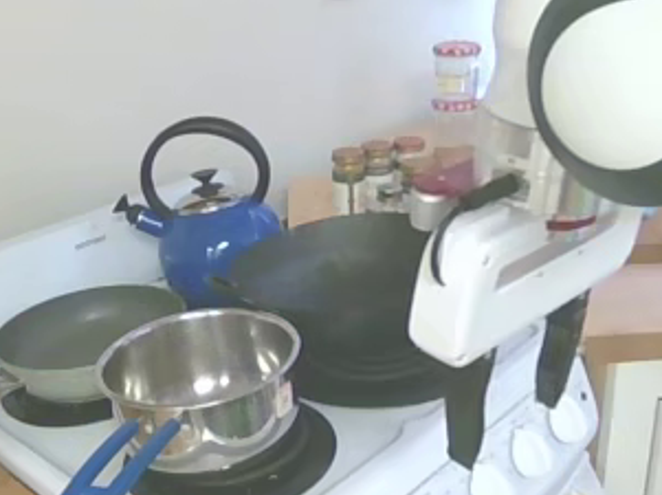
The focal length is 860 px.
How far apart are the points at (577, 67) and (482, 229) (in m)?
0.13
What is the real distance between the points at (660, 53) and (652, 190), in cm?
5.7
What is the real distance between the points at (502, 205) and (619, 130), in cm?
14.8
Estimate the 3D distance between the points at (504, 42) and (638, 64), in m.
0.15
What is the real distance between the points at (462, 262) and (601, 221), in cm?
13.9
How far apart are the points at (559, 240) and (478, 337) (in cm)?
8.4
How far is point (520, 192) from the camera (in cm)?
48.0
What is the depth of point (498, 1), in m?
0.47
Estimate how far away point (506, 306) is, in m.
0.49
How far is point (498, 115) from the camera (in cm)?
48.6
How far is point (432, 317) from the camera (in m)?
0.48
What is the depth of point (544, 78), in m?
0.36
